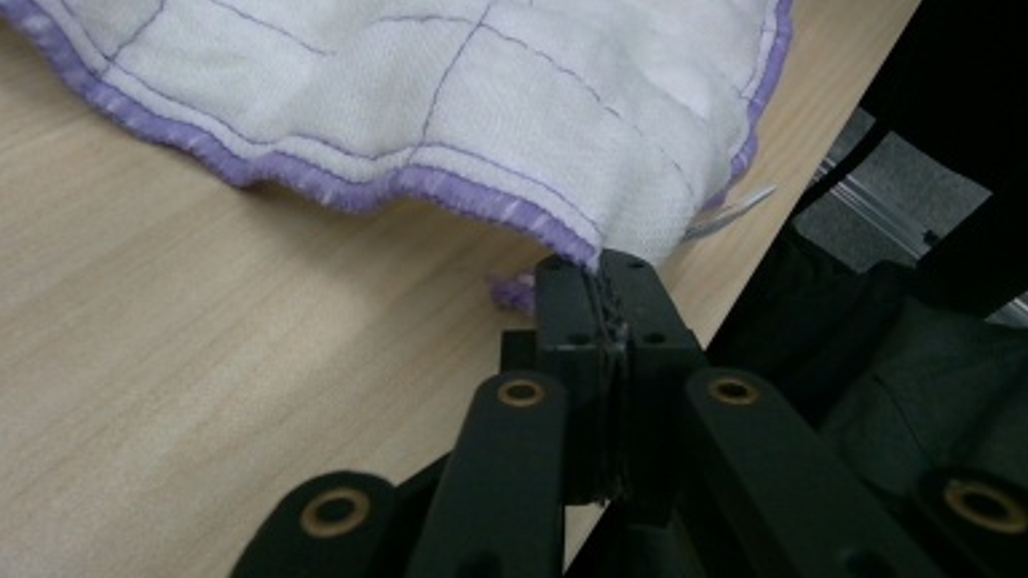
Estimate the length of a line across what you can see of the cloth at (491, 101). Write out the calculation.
Actual size ~ 18.6 cm
Edges: (92, 101), (764, 101)
Apparent size = 764 - 92 = 672 px
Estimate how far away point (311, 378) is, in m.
0.12
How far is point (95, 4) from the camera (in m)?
0.11
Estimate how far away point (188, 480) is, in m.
0.10
